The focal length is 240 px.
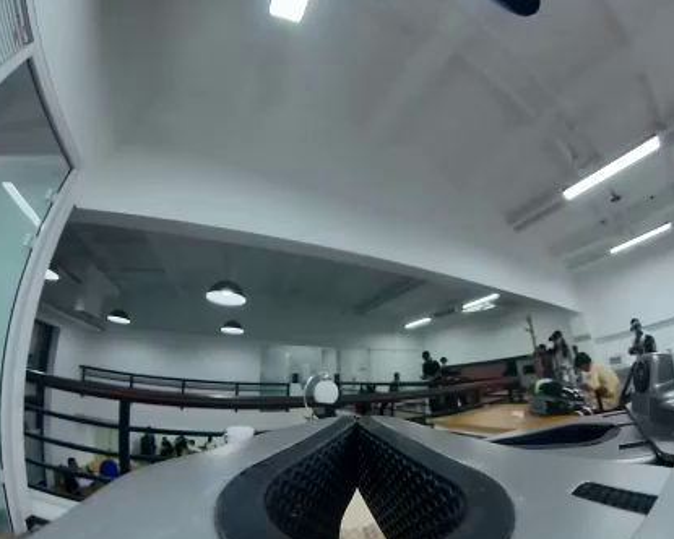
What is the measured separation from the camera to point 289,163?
2.261m

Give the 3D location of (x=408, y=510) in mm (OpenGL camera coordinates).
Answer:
(22, -77, -55)

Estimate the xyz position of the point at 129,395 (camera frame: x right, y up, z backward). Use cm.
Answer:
(-124.6, -70.5, -109.9)

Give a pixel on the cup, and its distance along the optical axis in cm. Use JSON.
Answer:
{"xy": [234, 434], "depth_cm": 72.7}

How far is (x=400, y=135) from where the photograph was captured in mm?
2662

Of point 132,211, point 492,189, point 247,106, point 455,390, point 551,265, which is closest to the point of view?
point 132,211

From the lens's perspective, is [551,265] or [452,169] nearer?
[452,169]

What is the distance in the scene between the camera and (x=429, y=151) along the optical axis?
2817mm

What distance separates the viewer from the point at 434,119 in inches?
95.89

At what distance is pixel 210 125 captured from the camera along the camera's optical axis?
6.861ft

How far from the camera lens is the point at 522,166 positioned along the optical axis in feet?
9.043

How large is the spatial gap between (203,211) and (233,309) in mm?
4412

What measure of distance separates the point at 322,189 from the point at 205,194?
3.336ft

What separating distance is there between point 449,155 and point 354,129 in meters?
1.222

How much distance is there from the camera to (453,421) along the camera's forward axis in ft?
4.925

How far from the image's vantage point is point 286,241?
6.192 feet

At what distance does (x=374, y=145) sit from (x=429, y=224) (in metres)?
1.176

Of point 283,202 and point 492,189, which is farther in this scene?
point 492,189
